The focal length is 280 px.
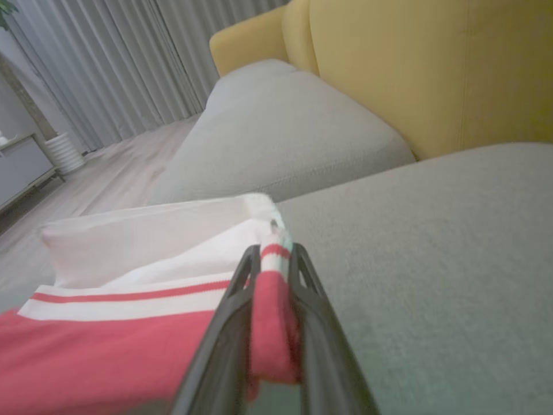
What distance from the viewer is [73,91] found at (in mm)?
3273

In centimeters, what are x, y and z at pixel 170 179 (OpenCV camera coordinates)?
(-23.5, -6.1, 63.4)

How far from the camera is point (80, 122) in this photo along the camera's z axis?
343.5cm

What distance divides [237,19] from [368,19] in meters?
2.968

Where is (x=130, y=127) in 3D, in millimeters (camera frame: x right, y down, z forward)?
(-1793, -977, 3522)

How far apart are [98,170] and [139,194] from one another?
1219 millimetres

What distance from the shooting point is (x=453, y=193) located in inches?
10.95

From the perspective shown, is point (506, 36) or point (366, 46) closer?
point (506, 36)

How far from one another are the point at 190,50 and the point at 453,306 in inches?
143.70

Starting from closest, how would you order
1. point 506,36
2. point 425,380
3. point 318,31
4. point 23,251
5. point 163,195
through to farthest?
point 425,380
point 506,36
point 163,195
point 318,31
point 23,251

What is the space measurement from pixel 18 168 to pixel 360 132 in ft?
9.070

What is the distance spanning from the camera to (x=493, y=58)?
39.7 centimetres

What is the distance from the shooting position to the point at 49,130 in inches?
111.43

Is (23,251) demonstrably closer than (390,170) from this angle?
No

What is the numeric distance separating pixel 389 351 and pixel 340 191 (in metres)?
0.219

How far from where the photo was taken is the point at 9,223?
2.094m

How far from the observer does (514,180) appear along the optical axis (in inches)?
10.75

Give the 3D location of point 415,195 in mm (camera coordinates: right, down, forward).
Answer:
(142, -12, 294)

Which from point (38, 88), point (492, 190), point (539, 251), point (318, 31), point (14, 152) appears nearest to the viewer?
point (539, 251)

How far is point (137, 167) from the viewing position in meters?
2.240

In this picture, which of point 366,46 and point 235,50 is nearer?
point 366,46

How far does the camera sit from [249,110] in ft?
2.894

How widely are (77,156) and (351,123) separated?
326.6 centimetres
